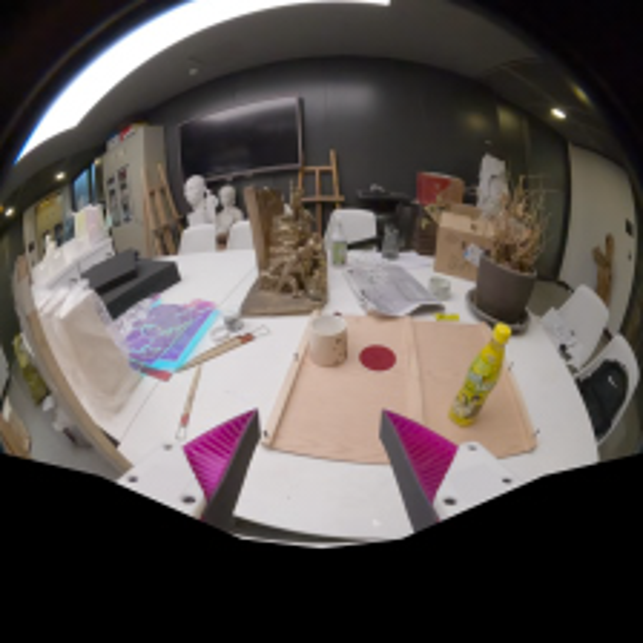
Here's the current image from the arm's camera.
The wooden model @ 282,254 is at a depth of 0.847 metres.
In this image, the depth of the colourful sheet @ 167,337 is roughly 0.640 metres.
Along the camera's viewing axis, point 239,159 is 2.186 metres out.
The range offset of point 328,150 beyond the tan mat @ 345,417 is 1.704 metres.
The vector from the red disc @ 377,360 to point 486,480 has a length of 0.538 metres.
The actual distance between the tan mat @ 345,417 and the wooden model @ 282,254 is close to 0.597 metres.
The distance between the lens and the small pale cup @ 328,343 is 0.549 metres.
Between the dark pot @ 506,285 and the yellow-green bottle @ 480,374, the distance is 0.436 metres.
